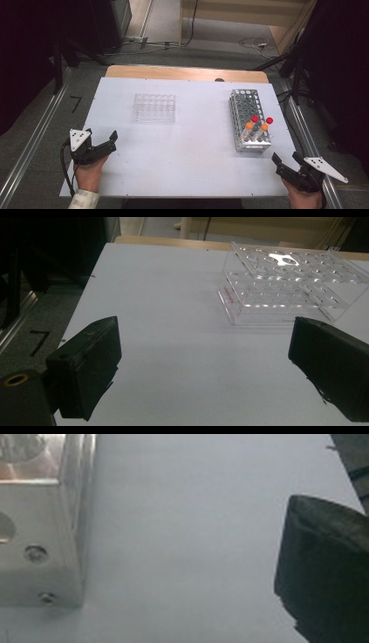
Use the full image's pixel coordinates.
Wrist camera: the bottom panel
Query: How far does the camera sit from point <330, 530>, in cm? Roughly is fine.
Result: around 9cm
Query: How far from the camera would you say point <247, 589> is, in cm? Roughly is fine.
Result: around 21cm
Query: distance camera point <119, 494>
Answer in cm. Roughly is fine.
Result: around 24cm
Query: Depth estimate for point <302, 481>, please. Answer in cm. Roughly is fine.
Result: around 26cm
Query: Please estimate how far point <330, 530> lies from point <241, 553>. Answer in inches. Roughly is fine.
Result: around 5in
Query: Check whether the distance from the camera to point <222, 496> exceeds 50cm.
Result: no
